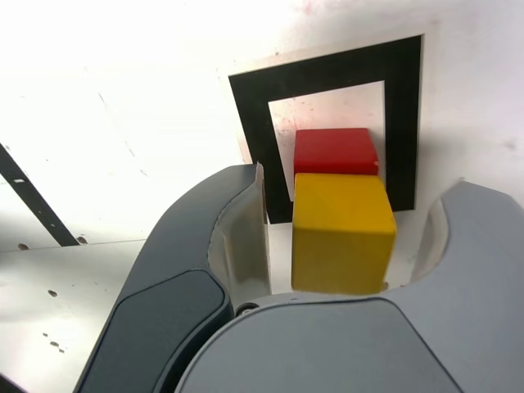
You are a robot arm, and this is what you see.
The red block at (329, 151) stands 0.04 meters high.
